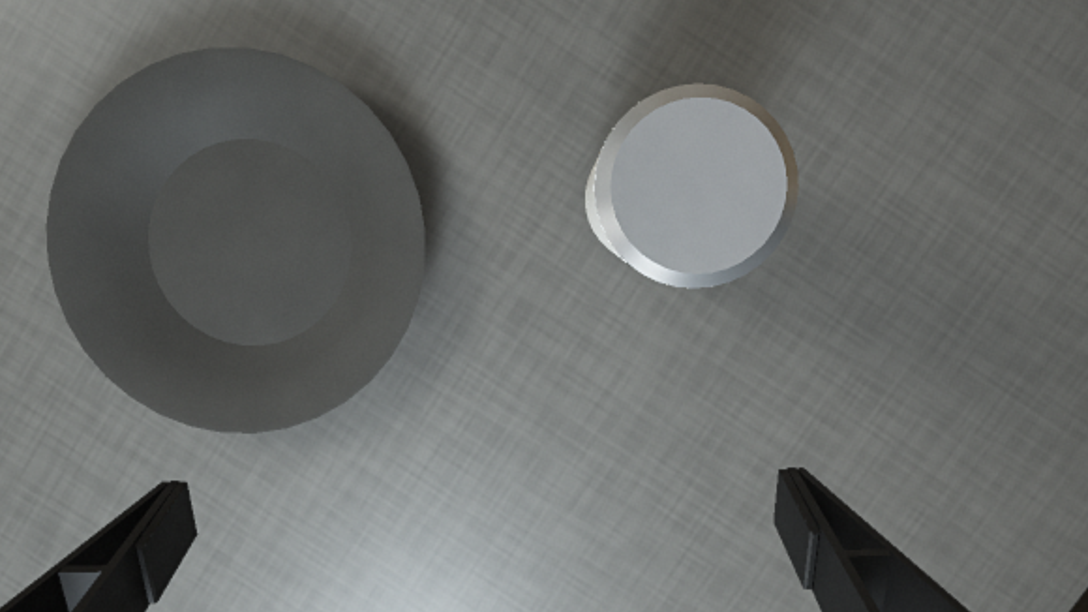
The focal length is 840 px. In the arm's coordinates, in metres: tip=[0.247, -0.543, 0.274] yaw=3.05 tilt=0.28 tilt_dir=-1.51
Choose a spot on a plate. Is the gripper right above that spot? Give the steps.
Plate: at (235, 241)
Where the gripper would land: (531, 341)
Error right in the picture ≈ -0.124 m
Error up in the picture ≈ 0.045 m
Picture right, in the arm's axes = (cos(yaw), sin(yaw)) = (cos(3.05), sin(3.05)) = (-0.996, 0.091)
Picture up, in the arm's axes = (-sin(yaw), cos(yaw)) = (-0.091, -0.996)
Move = error right · picture right + error up · picture up = -0.124 · (-0.996, 0.091) + 0.045 · (-0.091, -0.996) = (0.119, -0.056) m
Goal = tip + move = (0.247, -0.543) + (0.119, -0.056) = (0.366, -0.599) m
Length of the move = √(0.119² + (-0.056)²) = 0.132 m
Lined up (within 0.02 m)? 0.132 ≥ 0.02, so no
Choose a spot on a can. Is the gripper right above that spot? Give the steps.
Can: at (693, 186)
Where the gripper would land: (531, 341)
Error right in the picture ≈ 0.049 m
Error up in the picture ≈ 0.059 m
Picture right, in the arm's axes = (cos(yaw), sin(yaw)) = (cos(3.05), sin(3.05)) = (-0.996, 0.091)
Picture up, in the arm's axes = (-sin(yaw), cos(yaw)) = (-0.091, -0.996)
Move = error right · picture right + error up · picture up = 0.049 · (-0.996, 0.091) + 0.059 · (-0.091, -0.996) = (-0.054, -0.054) m
Goal = tip + move = (0.247, -0.543) + (-0.054, -0.054) = (0.193, -0.597) m
Length of the move = √((-0.054)² + (-0.054)²) = 0.076 m
Lined up (within 0.02 m)? 0.076 ≥ 0.02, so no
